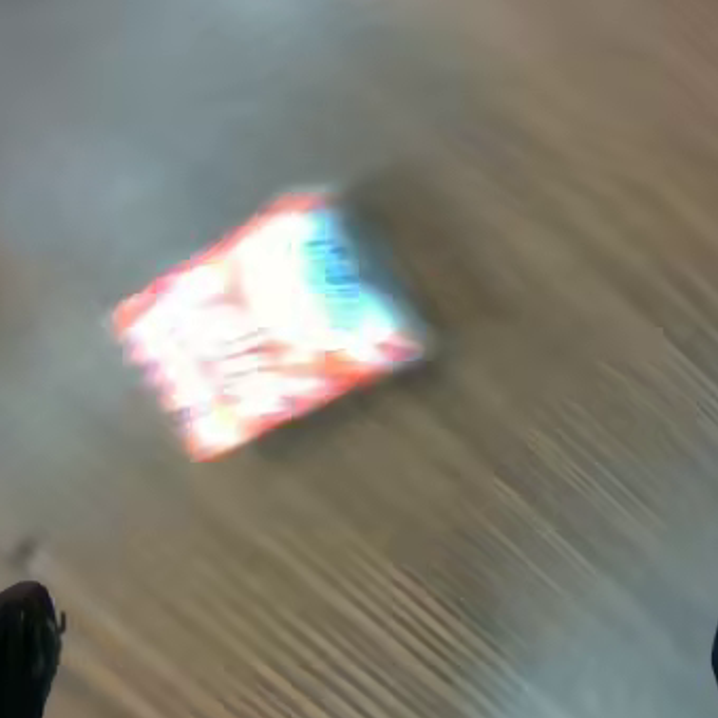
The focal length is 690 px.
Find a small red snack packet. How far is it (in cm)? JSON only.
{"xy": [273, 326], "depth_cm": 17.5}
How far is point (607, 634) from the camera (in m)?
0.221
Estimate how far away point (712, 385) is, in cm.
19.5
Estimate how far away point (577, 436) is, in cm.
20.5
